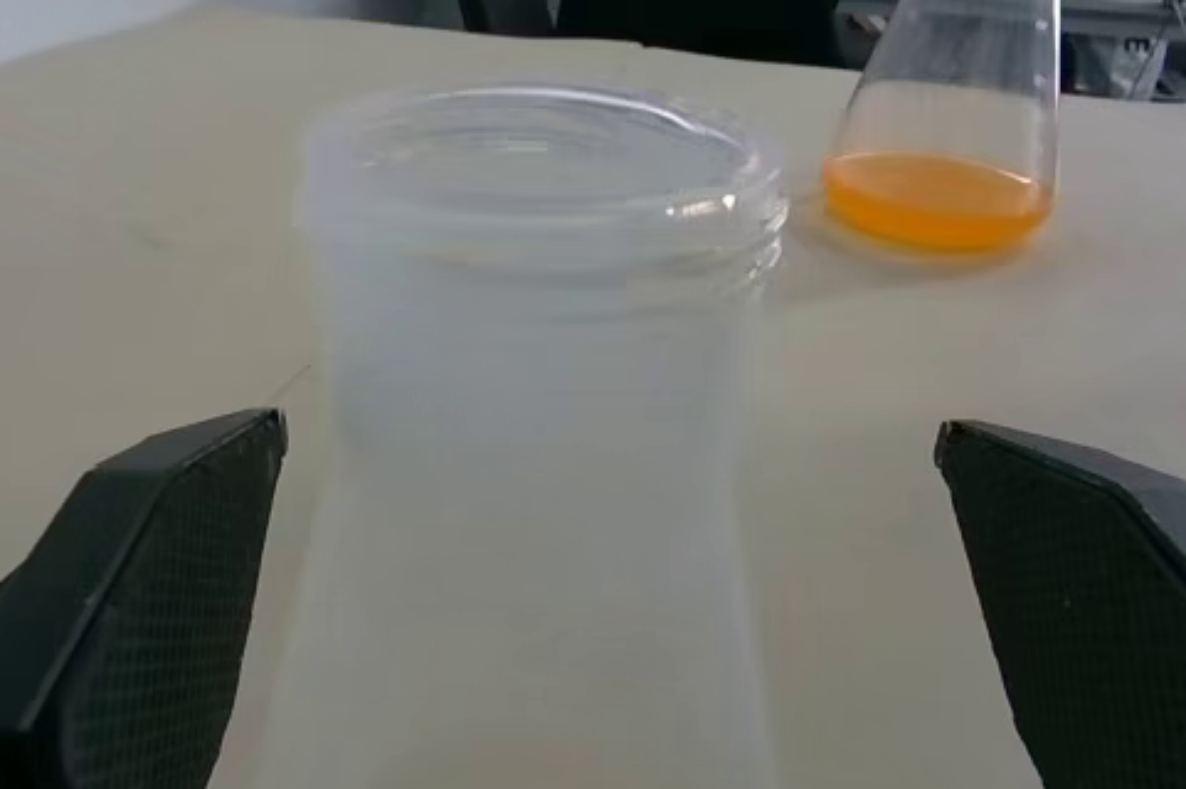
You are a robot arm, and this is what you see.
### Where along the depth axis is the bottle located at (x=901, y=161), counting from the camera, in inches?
Maybe 15 inches.

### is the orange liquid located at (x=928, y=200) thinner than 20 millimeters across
nope

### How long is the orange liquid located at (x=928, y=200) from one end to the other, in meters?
It's about 0.09 meters long.

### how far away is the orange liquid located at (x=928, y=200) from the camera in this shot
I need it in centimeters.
Its depth is about 39 centimeters.

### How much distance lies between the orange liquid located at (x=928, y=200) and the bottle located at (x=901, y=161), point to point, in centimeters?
That's roughly 2 centimeters.

